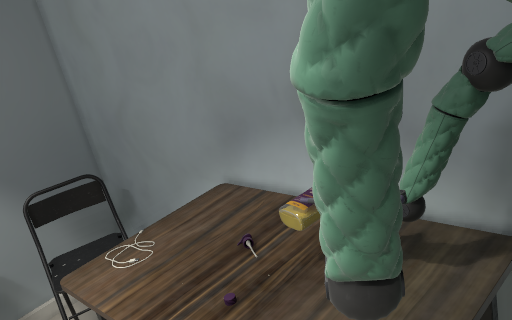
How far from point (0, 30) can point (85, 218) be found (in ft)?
3.657

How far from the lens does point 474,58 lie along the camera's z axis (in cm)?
87.6

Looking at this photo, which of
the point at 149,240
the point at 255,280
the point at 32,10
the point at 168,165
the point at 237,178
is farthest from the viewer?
the point at 32,10

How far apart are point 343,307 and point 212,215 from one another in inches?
50.75

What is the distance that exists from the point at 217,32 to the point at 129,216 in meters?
1.535

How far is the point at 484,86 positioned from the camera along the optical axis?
0.885 meters

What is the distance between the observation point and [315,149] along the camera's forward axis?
1.219 ft

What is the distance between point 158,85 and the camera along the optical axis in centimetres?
206.6

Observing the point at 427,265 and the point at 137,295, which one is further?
the point at 137,295

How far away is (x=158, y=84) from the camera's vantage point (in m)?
2.063

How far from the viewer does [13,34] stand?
2478 mm

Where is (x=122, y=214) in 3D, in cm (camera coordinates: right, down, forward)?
(-80.5, 32.9, 290.9)

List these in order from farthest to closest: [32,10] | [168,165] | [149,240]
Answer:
[32,10]
[168,165]
[149,240]

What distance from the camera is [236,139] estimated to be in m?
1.847

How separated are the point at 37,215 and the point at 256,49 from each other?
146.8 cm

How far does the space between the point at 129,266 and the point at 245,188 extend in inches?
21.99

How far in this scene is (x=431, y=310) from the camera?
3.403 ft

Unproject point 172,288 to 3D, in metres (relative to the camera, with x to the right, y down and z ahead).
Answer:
(-0.234, 0.360, 1.351)

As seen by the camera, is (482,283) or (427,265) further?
(427,265)

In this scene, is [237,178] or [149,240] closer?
[149,240]

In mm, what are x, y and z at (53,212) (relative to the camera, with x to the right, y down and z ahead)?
(-1007, 261, 2400)

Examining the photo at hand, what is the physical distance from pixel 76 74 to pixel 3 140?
1.649 feet

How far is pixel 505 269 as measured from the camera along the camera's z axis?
3.622ft
